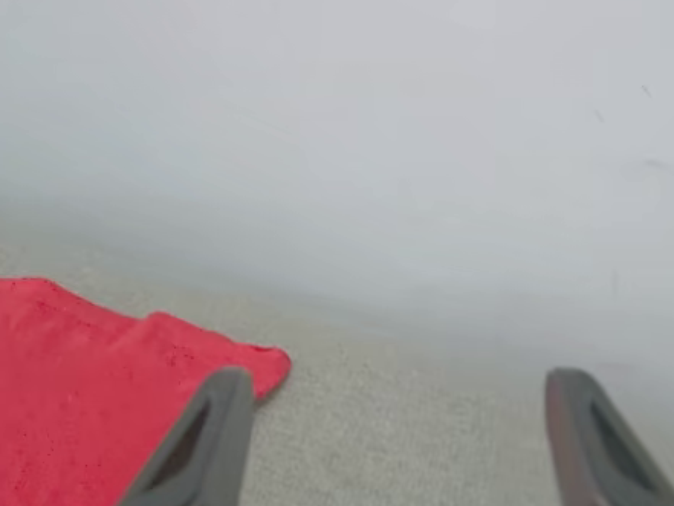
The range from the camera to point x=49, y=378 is 38 centimetres.
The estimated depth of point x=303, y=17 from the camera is 53 centimetres.
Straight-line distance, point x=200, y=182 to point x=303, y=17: 17 centimetres.
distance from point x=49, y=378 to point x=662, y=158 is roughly 40 centimetres
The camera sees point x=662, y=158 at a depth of 50 centimetres.
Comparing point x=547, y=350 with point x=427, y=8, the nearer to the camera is point x=427, y=8.
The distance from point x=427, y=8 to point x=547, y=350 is 28 centimetres.
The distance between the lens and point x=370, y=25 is 52 centimetres.
